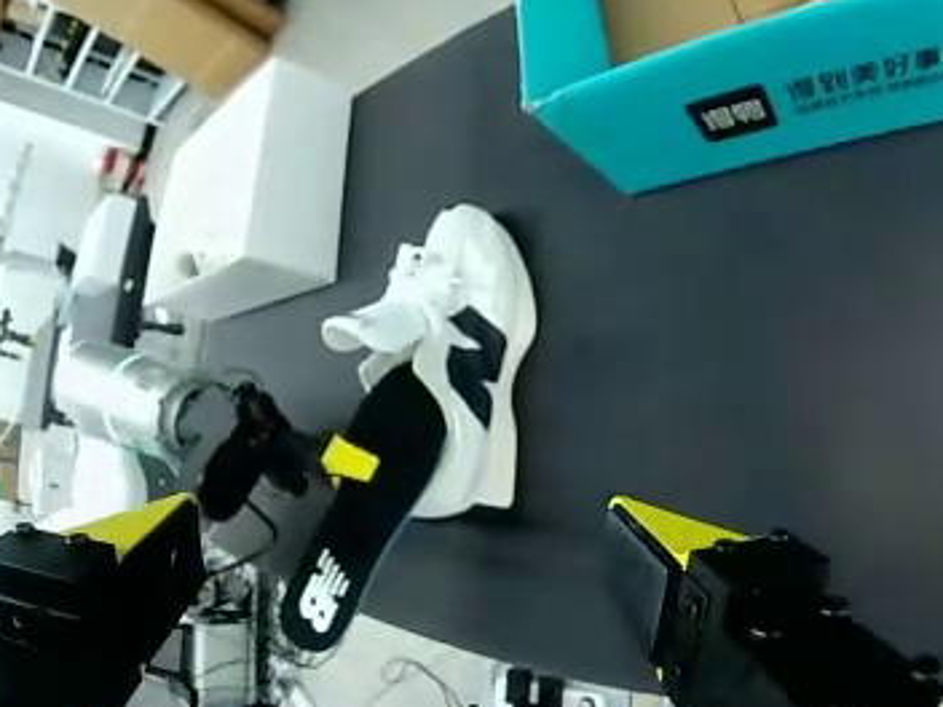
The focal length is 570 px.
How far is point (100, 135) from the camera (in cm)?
449.8
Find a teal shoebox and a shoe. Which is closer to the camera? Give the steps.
Teal shoebox: at (751, 30), depth ≈ 24.1 cm
Shoe: at (451, 317), depth ≈ 48.3 cm
Compare the depths: 24.1 < 48.3
Closer: teal shoebox
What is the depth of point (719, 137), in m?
0.347
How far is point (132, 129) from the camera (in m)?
4.683
